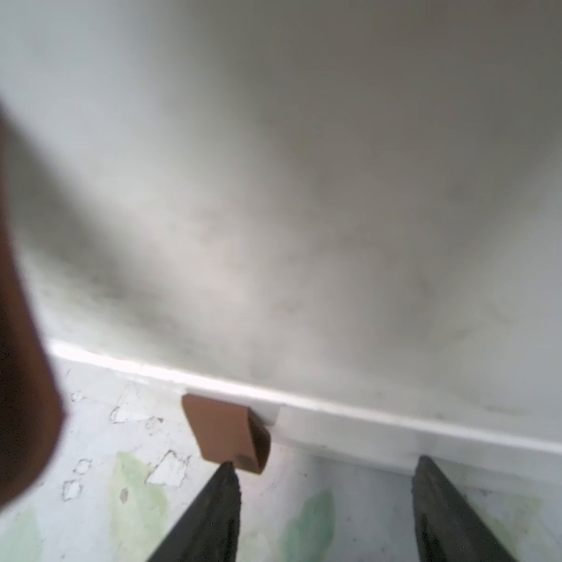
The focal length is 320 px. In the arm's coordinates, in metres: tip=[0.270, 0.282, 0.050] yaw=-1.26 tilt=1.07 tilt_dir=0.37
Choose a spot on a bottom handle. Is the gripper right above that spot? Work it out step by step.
Bottom handle: at (225, 434)
Where the gripper would land: (329, 484)
Gap right in the image ≈ -0.032 m
Gap up in the image ≈ 0.011 m
Image right, in the arm's axes = (cos(yaw), sin(yaw)) = (cos(-1.26), sin(-1.26)) = (0.306, -0.952)
Image up, in the arm's axes = (-sin(yaw), cos(yaw)) = (0.952, 0.306)
Move = gap right × image right + gap up × image up = -0.032 × (0.306, -0.952) + 0.011 × (0.952, 0.306) = (0.001, 0.034) m
New position = tip + move = (0.270, 0.282) + (0.001, 0.034) = (0.271, 0.316) m
Length of the move = √(0.001² + 0.034²) = 0.034 m
Lined up (within 0.02 m)? 0.034 ≥ 0.02, so no
